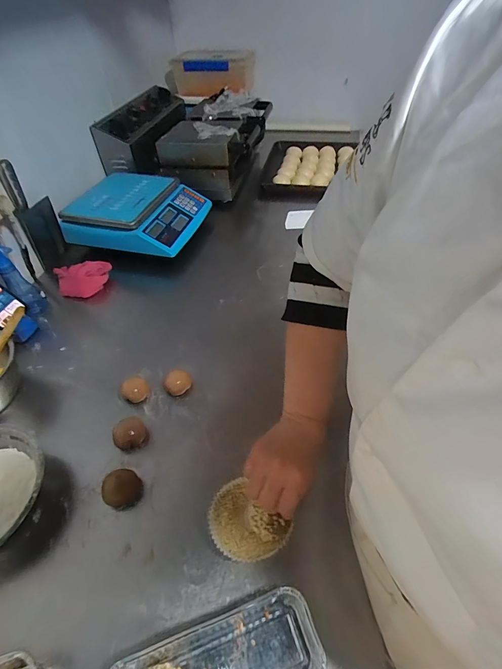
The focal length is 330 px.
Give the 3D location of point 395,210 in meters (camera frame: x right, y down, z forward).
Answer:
(0.092, -0.079, 0.210)

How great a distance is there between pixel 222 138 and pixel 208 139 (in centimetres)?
4.2

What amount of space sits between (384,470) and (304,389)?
0.180 m

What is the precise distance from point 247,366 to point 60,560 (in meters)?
0.383

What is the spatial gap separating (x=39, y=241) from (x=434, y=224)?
87.5cm

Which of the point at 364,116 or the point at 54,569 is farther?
the point at 364,116

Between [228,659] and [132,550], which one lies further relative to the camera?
[132,550]

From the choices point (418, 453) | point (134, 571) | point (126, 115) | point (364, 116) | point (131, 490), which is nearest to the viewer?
point (418, 453)

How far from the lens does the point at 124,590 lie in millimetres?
393

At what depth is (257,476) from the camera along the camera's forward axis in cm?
38.4

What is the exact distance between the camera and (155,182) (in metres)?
0.913

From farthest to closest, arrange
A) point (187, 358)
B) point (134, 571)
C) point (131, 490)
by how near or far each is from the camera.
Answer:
1. point (187, 358)
2. point (131, 490)
3. point (134, 571)

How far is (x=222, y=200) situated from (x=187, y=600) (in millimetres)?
969

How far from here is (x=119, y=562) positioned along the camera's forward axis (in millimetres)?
412

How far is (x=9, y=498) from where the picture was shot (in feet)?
1.445

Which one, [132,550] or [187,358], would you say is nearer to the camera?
[132,550]

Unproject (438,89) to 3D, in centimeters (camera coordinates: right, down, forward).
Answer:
(11.6, -15.1, 20.4)

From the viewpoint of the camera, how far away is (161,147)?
36.16 inches

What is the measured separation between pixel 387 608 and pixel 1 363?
2.293 feet

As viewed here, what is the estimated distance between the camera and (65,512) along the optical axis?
45.0 centimetres

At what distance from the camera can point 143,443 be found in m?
0.514

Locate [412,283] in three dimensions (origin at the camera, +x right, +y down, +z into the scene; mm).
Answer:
(99, -31, 202)

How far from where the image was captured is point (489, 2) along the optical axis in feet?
0.612
